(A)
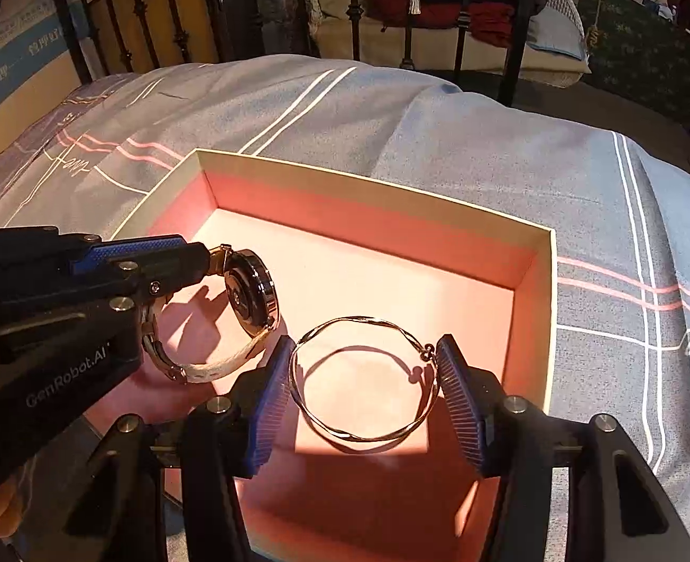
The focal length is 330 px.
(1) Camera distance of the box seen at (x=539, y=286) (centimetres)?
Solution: approximately 11.8 cm
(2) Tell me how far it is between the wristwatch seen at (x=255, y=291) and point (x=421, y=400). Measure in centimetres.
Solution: approximately 8.6 cm
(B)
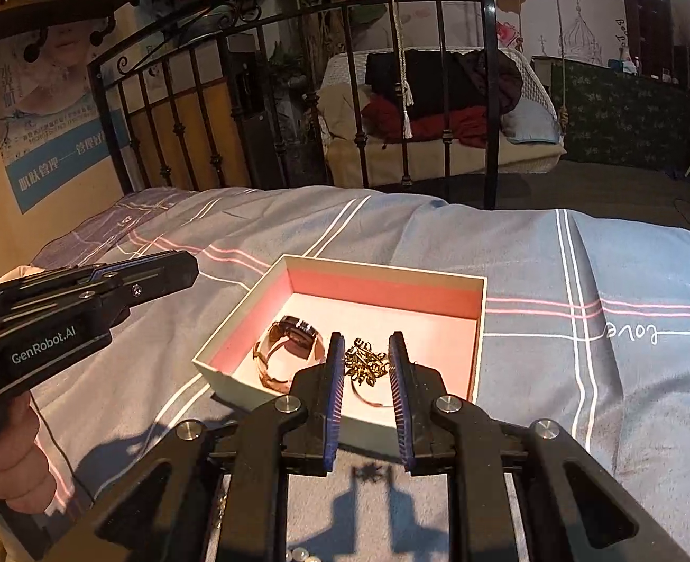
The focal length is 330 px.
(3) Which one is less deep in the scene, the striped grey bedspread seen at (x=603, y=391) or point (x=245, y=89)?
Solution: the striped grey bedspread seen at (x=603, y=391)
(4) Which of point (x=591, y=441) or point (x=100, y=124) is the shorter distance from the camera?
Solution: point (x=591, y=441)
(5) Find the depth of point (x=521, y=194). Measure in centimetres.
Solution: approximately 147.1 cm
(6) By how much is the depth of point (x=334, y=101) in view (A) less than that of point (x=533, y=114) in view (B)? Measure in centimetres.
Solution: 86.1 cm
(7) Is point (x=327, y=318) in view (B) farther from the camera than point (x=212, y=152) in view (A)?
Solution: yes
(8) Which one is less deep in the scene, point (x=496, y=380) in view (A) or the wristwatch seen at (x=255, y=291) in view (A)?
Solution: point (x=496, y=380) in view (A)
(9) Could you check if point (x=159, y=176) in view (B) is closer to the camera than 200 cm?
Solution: yes
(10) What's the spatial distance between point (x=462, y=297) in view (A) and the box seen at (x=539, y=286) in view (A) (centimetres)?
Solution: approximately 4.7 cm
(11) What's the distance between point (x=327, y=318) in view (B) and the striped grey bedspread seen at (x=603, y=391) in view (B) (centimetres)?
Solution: approximately 25.5 cm
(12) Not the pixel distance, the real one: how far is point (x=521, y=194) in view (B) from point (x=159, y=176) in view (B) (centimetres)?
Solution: approximately 165.0 cm
